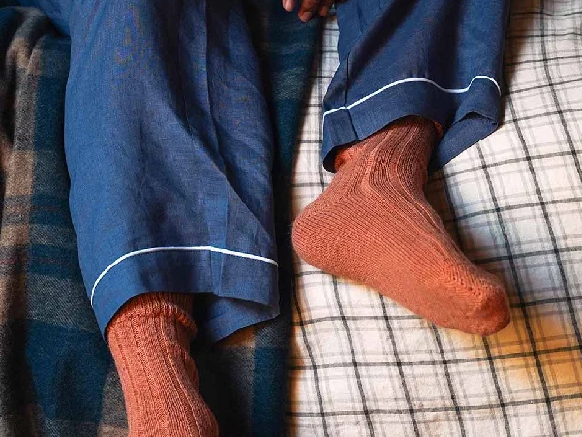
camera to the pajama cuff at <194, 275> distance pls
Use a full sentence.
The pajama cuff at <194, 275> is at a depth of 1.4 m.

